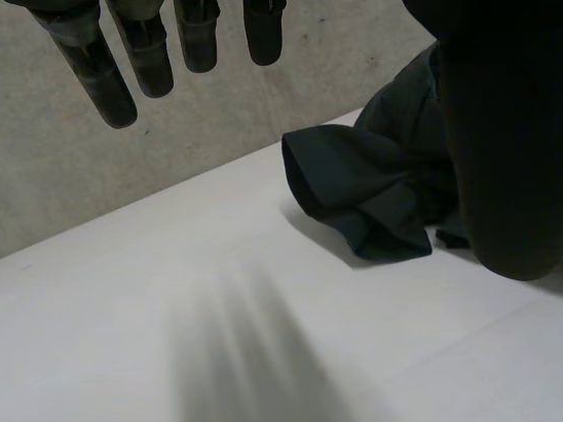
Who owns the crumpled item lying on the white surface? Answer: I can't tell from the photo who owns it.
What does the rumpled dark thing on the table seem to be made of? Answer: It seems to be made of fabric.
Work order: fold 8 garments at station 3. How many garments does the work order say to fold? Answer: 8 garments.
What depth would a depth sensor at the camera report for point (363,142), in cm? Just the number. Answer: 35.6
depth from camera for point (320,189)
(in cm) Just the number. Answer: 34.4
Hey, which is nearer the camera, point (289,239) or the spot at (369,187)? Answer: spot at (369,187)
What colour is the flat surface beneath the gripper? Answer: White.
